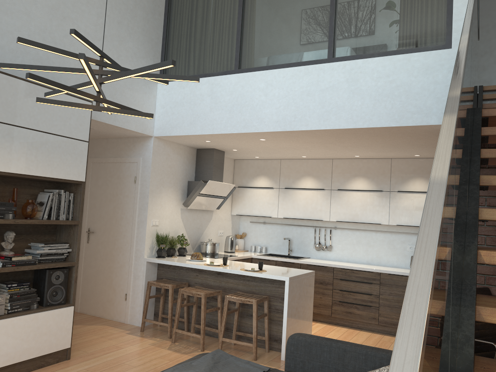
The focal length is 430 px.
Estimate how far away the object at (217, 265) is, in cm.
514.0
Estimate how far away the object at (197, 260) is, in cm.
548.8
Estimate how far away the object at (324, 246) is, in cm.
677.8
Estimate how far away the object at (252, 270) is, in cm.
482.7
